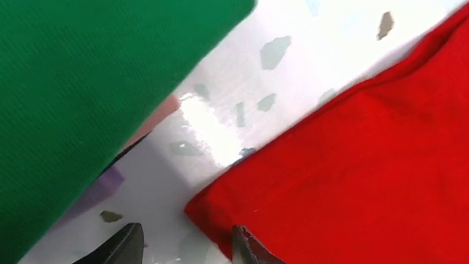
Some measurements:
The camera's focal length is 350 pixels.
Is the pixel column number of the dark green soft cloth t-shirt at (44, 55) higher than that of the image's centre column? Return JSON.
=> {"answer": "no"}
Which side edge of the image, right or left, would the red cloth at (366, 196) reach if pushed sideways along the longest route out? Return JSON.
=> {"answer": "left"}
